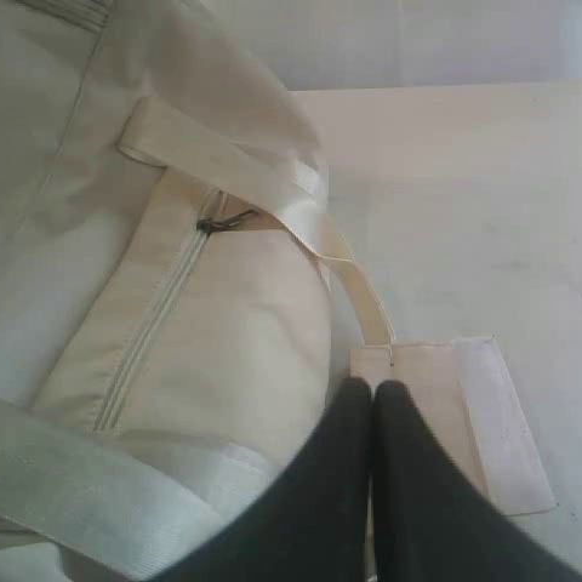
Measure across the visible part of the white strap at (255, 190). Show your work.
True size ≈ 17.0 cm
Edge pixels: (141, 100), (368, 279)
Size in the image = sqrt((368 - 141)^2 + (279 - 100)^2) = 289 px
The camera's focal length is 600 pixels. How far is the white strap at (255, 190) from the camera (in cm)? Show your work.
Depth = focal length * true size / size in the image = 600 * 17.0 / 289 = 35.3 cm
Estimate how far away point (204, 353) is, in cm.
25.1
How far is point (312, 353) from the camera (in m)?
0.289
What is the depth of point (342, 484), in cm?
7.9
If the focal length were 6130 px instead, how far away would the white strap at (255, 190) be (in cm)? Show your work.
Depth = focal length * true size / size in the image = 6130 * 17.0 / 289 = 360.6 cm
